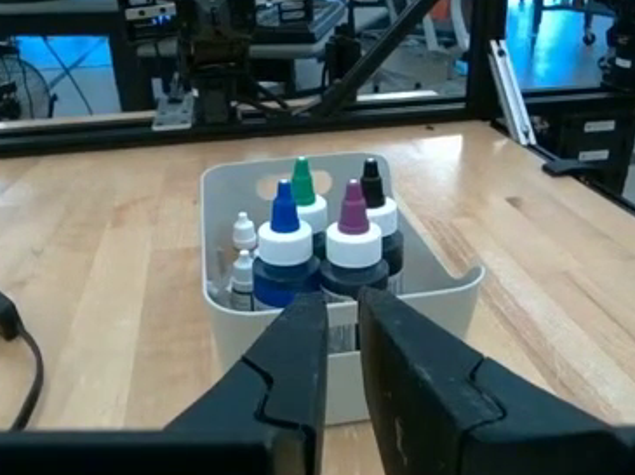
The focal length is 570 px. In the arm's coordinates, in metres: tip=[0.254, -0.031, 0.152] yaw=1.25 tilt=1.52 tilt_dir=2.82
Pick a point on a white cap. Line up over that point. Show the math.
White cap: pixel (381, 216)
Going straight down, the gripper lands: below the picture
Error right in the picture ~ 0.037 m
Error up in the picture ~ 0.171 m
Picture right, in the arm's axes = (cos(yaw), sin(yaw)) = (cos(1.25), sin(1.25)) = (0.315, 0.949)
Picture up, in the arm's axes = (-sin(yaw), cos(yaw)) = (-0.949, 0.315)
Move = error right * picture right + error up * picture up = 0.037 * (0.315, 0.949) + 0.171 * (-0.949, 0.315) = (-0.151, 0.089) m
Target = tip + move = (0.254, -0.031) + (-0.151, 0.089) = (0.103, 0.058) m
Length of the move = sqrt((-0.151)**2 + 0.089**2) = 0.175 m
Lined up already (within 0.02 m)? 0.175 >= 0.02, so no
